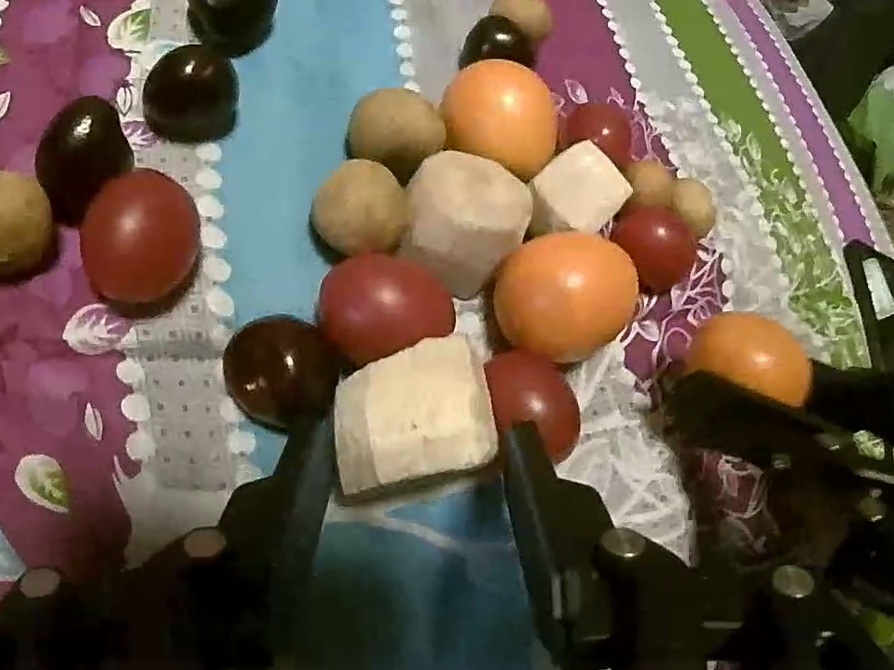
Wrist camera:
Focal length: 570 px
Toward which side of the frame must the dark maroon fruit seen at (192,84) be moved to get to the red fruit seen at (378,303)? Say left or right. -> right
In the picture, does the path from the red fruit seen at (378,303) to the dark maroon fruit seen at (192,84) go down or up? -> up
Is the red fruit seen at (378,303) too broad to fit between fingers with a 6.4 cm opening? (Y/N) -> N
